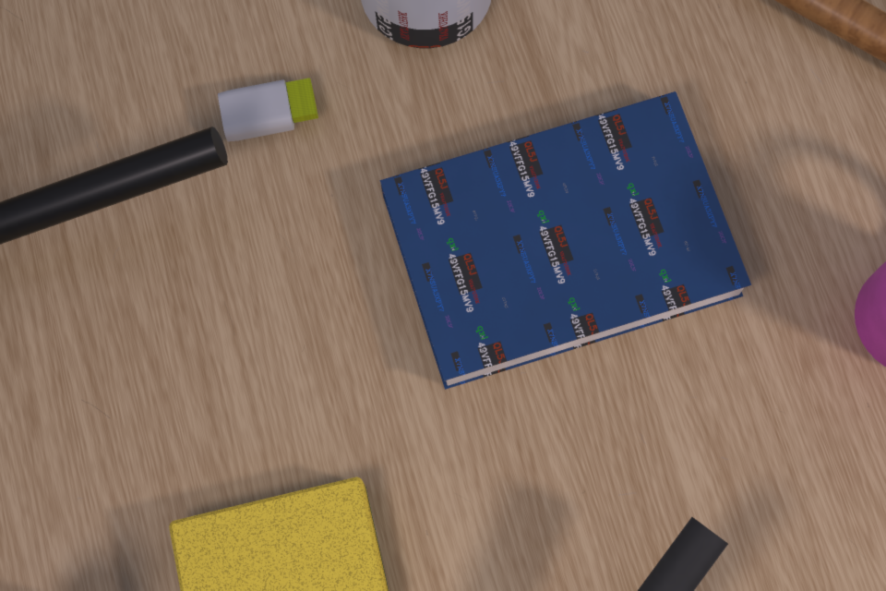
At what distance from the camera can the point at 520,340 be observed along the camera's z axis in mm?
746

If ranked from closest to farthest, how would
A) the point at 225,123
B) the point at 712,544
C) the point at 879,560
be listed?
the point at 712,544
the point at 879,560
the point at 225,123

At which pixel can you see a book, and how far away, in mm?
(563, 239), 761 mm

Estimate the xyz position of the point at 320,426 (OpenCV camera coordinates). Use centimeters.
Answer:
(-6.8, 7.3, 76.0)

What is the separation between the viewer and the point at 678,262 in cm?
75.6

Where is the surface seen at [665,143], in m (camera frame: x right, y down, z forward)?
(0.127, -0.086, 0.775)

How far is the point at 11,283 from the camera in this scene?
2.576 feet

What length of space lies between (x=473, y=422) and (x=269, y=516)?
125mm

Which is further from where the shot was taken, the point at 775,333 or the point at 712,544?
the point at 775,333

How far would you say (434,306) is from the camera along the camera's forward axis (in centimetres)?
75.2

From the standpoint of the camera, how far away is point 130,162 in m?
0.733

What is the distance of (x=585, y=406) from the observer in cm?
76.0

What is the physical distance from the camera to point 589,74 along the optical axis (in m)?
0.813

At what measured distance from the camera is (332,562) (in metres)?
0.712

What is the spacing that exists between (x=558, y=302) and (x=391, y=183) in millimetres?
117

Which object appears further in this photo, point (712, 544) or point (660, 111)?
point (660, 111)

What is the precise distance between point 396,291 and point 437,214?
51mm

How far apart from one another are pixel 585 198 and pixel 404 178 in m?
0.103
